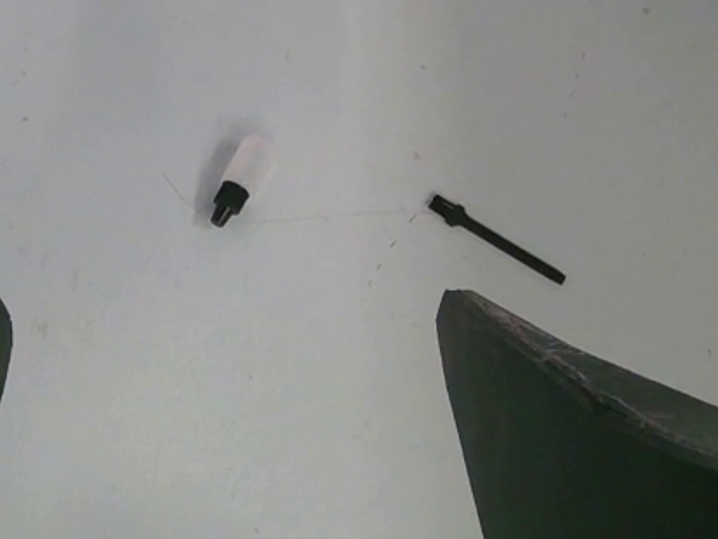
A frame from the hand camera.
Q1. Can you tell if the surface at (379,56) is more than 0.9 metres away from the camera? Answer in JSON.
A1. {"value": false}

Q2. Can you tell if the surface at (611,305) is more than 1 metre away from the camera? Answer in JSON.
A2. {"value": false}

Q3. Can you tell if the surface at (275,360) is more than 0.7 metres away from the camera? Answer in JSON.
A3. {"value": false}

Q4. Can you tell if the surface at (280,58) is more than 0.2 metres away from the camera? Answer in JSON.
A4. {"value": true}

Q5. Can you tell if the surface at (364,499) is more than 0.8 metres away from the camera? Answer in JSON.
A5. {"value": false}

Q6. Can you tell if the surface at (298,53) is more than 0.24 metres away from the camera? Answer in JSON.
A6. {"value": true}

